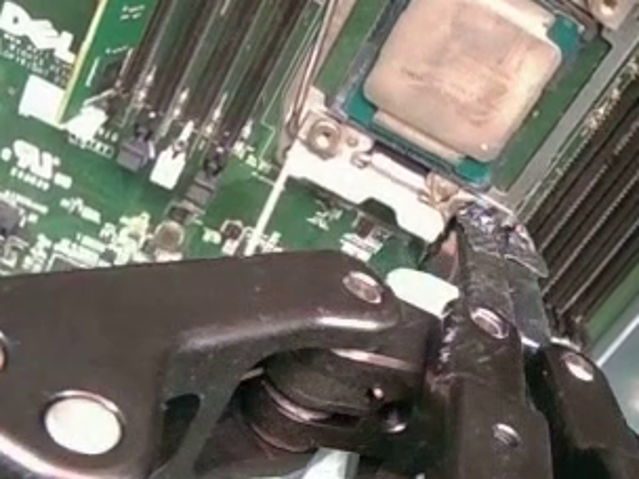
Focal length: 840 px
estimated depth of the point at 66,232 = 10.6 inches
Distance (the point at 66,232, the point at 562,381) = 7.5 inches
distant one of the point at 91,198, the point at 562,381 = the point at 91,198
